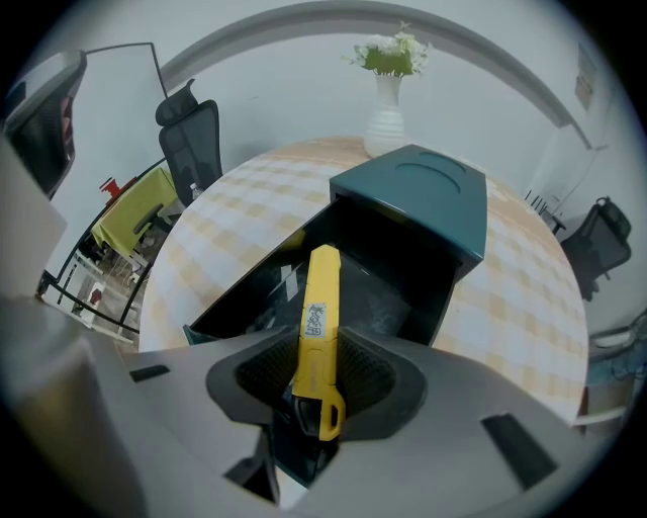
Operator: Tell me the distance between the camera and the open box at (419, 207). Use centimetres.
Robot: 11.4 centimeters
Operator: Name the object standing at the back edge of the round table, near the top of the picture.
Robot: It is a white vase holding white flowers and green leaves.
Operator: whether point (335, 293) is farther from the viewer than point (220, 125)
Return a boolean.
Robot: false
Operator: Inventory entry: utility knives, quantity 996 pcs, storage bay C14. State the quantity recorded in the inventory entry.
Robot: 996 pcs
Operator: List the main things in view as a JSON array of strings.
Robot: ["yellow utility knife", "dark green box", "white vase with flowers", "round table", "checkered tablecloth", "office chairs", "robot gripper"]
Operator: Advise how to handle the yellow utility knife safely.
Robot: Grip the handle, keeping the blade retracted.
